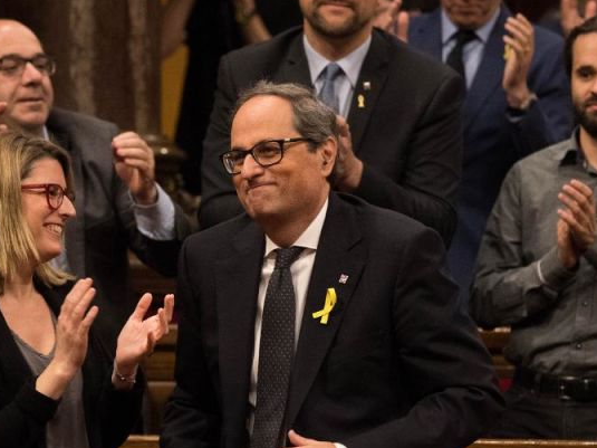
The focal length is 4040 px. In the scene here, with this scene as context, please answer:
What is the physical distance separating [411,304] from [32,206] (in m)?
0.78

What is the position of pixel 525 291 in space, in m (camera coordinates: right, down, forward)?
(0.44, 0.13, 7.88)

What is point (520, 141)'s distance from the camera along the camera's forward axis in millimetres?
9289

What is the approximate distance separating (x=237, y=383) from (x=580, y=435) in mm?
1876

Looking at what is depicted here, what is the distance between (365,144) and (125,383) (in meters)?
1.67

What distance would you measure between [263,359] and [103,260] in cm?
201

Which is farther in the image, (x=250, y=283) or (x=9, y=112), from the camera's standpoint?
(x=9, y=112)

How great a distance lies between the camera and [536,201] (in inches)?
322

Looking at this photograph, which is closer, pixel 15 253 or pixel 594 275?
pixel 15 253

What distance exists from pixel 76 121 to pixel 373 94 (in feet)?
2.39

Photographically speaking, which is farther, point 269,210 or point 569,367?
point 569,367

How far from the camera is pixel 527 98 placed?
9251 mm

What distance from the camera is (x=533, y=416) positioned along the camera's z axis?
804 centimetres

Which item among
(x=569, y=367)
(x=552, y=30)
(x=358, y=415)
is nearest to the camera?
(x=358, y=415)

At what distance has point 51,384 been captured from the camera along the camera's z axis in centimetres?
613

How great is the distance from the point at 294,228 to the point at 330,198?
0.29ft

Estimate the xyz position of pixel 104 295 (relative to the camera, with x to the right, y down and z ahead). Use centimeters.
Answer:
(-39, 14, 815)

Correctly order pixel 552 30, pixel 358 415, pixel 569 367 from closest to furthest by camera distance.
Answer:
pixel 358 415
pixel 569 367
pixel 552 30

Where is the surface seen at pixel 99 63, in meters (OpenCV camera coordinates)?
(-0.58, -0.47, 11.83)

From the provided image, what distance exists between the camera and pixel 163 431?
21.2 ft

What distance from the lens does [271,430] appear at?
20.0ft

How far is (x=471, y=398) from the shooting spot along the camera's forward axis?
6.04m

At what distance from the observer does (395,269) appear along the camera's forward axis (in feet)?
20.2
